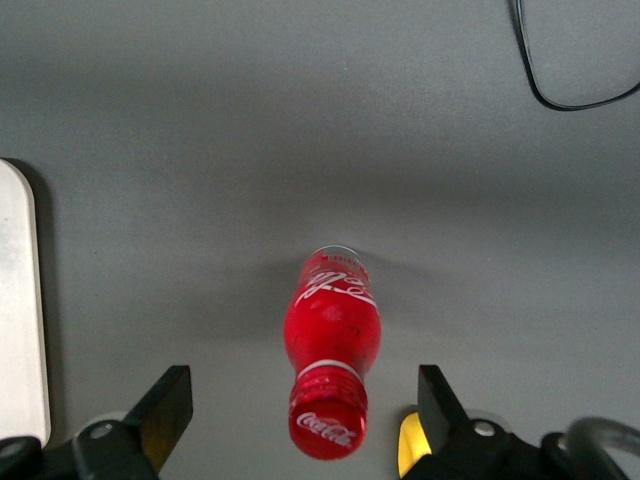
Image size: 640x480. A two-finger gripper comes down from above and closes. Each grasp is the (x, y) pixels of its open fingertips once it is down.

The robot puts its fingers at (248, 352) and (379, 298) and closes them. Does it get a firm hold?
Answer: No

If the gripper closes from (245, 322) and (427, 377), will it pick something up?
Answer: Yes

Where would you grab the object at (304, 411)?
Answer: [[266, 354], [391, 357]]

